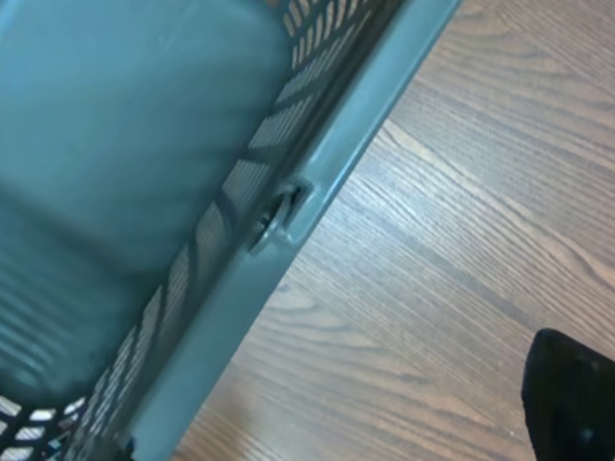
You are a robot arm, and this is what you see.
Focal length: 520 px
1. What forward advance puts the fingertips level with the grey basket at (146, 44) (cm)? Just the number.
35.0
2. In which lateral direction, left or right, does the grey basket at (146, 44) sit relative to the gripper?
left
